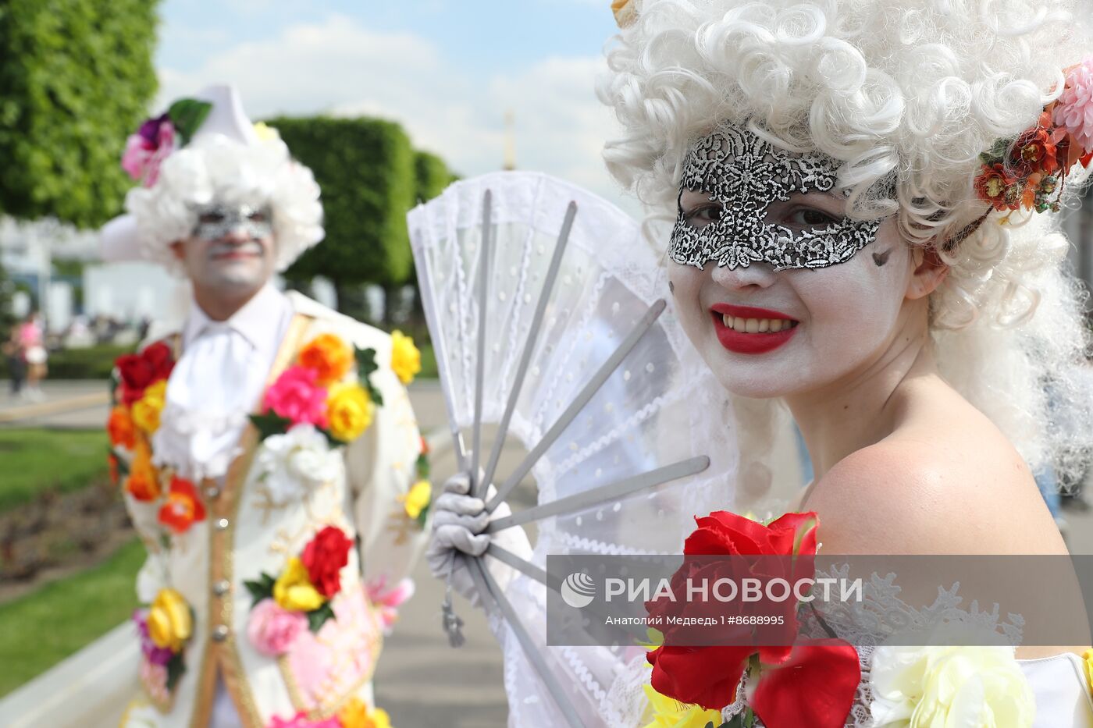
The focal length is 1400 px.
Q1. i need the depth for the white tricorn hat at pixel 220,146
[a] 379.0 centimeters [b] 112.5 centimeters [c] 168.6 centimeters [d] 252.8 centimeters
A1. [c]

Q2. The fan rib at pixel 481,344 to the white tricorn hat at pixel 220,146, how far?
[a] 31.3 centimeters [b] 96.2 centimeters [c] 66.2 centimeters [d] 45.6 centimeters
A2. [c]

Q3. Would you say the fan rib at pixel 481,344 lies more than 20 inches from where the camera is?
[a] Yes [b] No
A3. [a]

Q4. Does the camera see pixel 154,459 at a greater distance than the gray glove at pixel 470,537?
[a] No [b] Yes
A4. [b]

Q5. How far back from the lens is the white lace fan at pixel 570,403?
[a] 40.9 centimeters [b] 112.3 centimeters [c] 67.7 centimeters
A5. [b]

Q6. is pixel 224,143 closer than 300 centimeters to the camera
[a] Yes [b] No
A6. [a]

